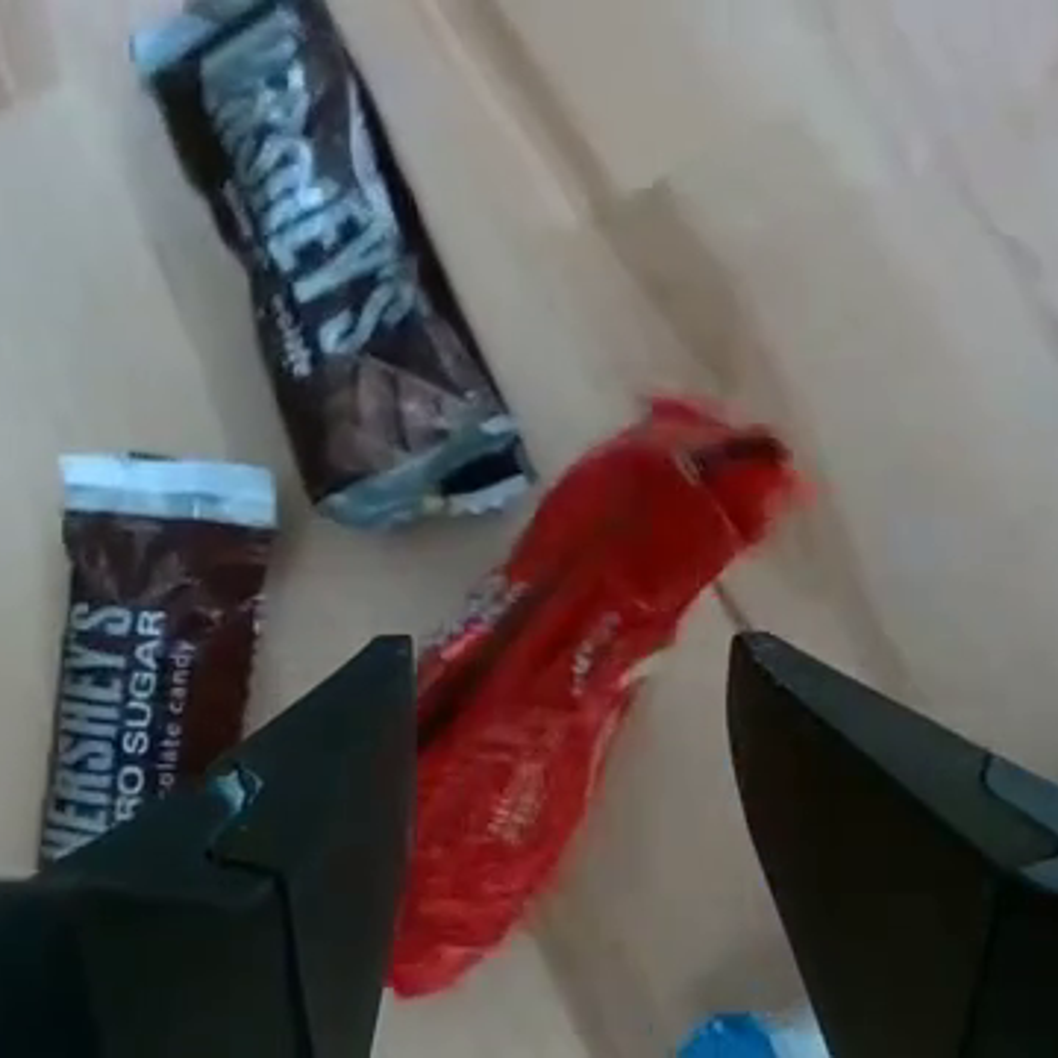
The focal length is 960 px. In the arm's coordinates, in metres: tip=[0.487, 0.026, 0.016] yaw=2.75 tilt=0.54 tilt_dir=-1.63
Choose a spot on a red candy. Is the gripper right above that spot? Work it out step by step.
Red candy: pixel (571, 692)
Spot straight below the gripper: (605, 687)
Gap right in the picture ≈ -0.004 m
Gap up in the picture ≈ -0.001 m
Picture right, in the arm's axes = (cos(yaw), sin(yaw)) = (cos(2.75), sin(2.75)) = (-0.924, 0.382)
Picture up, in the arm's axes = (-sin(yaw), cos(yaw)) = (-0.382, -0.924)
Move = gap right × picture right + gap up × picture up = -0.004 × (-0.924, 0.382) + (-0.001) × (-0.382, -0.924) = (0.004, -0.001) m
New position = tip + move = (0.487, 0.026) + (0.004, -0.001) = (0.491, 0.025) m
Length of the move = √(0.004² + (-0.001)²) = 0.004 m
Lined up (within 0.02 m)? 0.004 < 0.02, so yes
